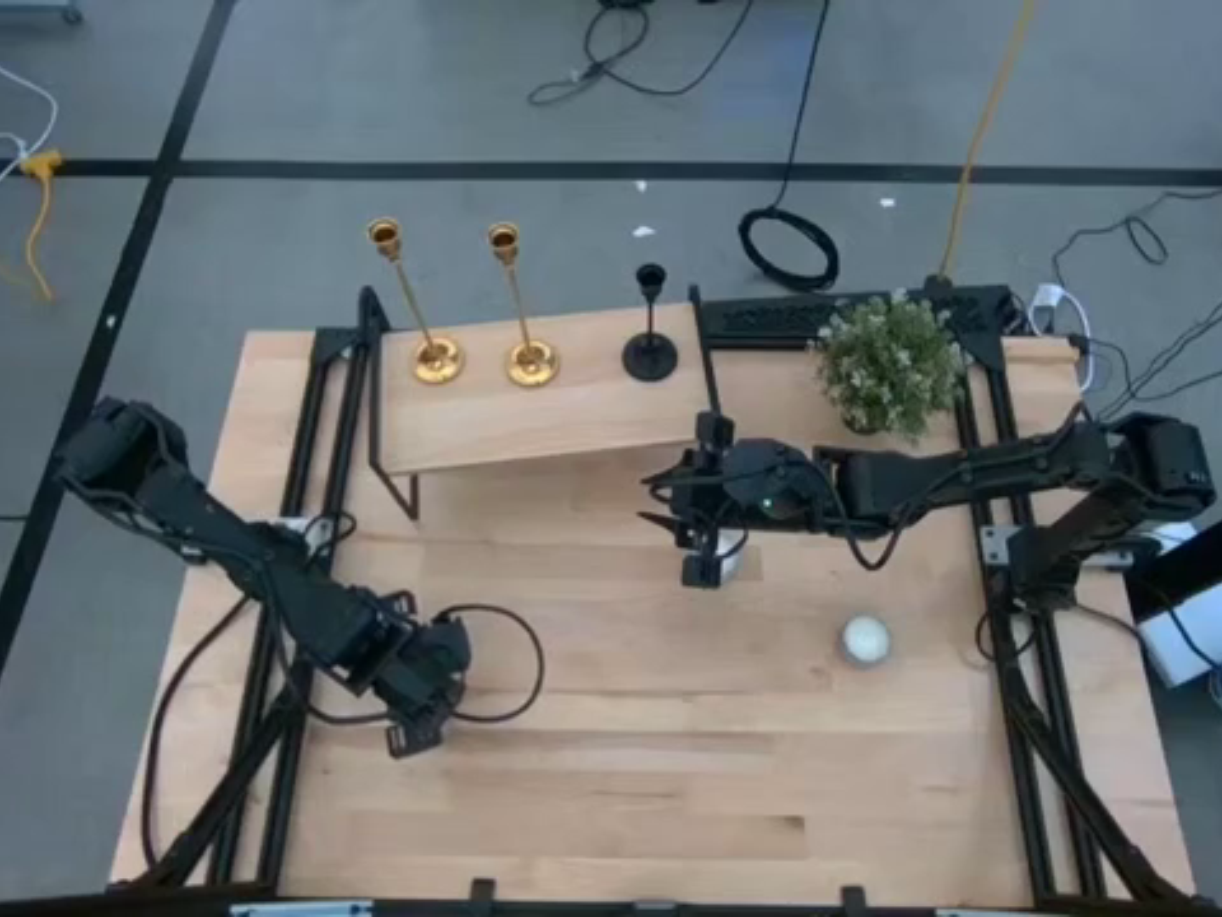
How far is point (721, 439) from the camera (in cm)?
83.6
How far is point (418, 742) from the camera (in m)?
0.845
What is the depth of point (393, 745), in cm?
84.6
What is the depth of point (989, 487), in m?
0.694
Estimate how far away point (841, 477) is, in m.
0.760
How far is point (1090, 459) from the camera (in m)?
0.657
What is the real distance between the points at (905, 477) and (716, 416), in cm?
19.7
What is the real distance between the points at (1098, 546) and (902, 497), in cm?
25.3
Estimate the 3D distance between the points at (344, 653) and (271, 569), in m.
0.099
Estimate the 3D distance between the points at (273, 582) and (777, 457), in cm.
45.2
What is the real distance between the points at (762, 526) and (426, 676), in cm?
35.1
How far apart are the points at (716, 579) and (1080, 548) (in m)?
0.373
